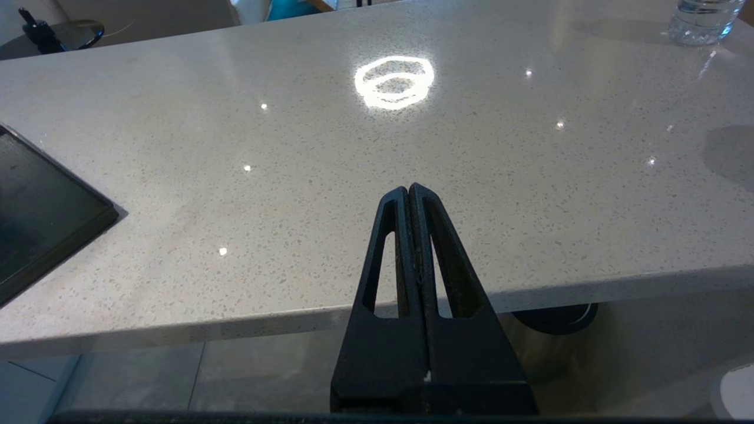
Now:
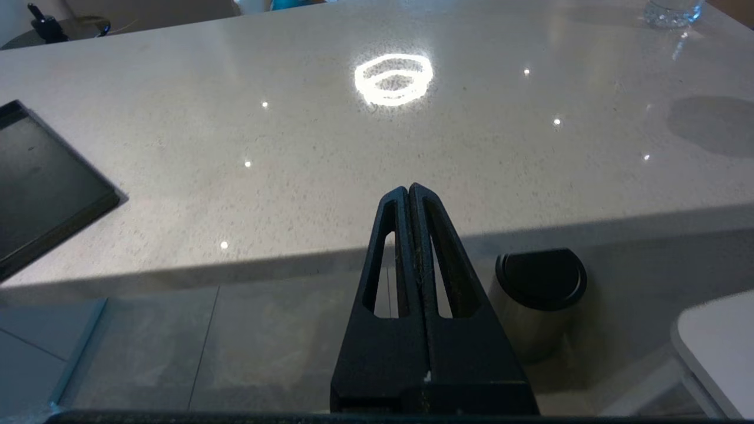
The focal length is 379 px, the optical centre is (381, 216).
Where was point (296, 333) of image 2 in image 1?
[294, 349]
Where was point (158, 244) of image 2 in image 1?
[137, 292]
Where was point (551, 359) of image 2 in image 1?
[559, 380]
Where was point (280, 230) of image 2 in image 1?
[273, 280]
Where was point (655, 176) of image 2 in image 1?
[693, 222]
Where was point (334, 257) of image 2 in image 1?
[332, 312]
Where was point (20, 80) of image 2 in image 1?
[3, 95]
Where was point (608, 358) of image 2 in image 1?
[620, 384]
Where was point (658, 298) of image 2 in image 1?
[677, 327]
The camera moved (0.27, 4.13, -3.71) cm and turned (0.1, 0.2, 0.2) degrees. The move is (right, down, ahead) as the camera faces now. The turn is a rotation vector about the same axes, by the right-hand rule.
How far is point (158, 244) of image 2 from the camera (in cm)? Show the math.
Same point in image 1: (137, 292)
Lens distortion: small
With the camera's turn undone = (137, 292) rotated by (-0.1, -0.2, -0.2) degrees = (135, 294)
Parallax in y = 294 - 244 = 50 px
Pixels from centre = 294 - 216 = 78 px
Depth = (focal length × move down - pixels from centre × move ahead) / parallax = (379 × 4.13 - 78 × (-3.71)) / 50 = (1565.27 - (-289.38)) / 50 = 1854.65 / 50 = 37.1 cm
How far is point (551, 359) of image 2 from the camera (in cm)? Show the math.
Same point in image 1: (559, 380)
Lens distortion: small
With the camera's turn undone = (559, 380) rotated by (-0.1, -0.2, -0.2) degrees = (558, 380)
Parallax in y = 380 - 359 = 21 px
Pixels from centre = 380 - 216 = 164 px
Depth = (focal length × move down - pixels from centre × move ahead) / parallax = (379 × 4.13 - 164 × (-3.71)) / 21 = (1565.27 - (-608.44)) / 21 = 2173.71 / 21 = 103.5 cm
